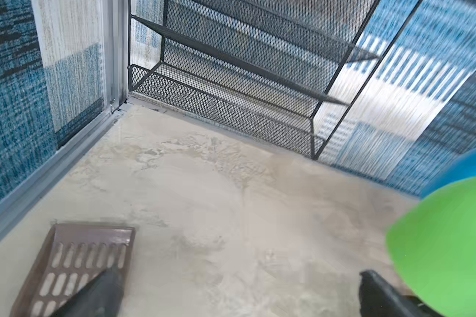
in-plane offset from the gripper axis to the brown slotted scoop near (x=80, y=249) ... Left by 17 centimetres, then down by 13 centimetres
